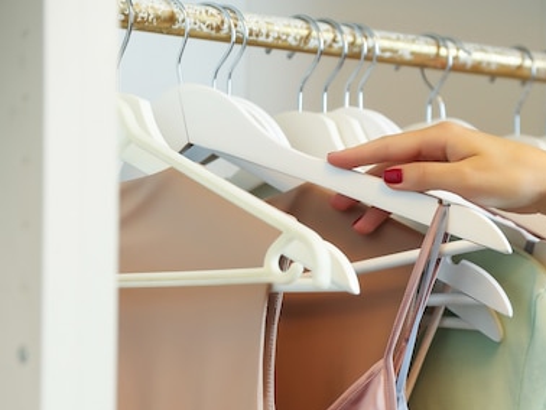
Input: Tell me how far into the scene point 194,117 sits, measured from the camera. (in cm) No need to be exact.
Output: ~130 centimetres
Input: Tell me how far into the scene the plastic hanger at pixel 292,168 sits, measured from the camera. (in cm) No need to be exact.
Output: ~126 centimetres
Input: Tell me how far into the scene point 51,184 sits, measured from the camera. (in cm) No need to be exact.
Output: ~85 centimetres
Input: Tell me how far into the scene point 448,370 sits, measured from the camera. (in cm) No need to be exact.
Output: ~130 centimetres
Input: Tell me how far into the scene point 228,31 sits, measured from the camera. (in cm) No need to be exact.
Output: ~137 centimetres
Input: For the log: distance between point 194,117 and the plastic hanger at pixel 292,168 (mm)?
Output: ~96 millimetres
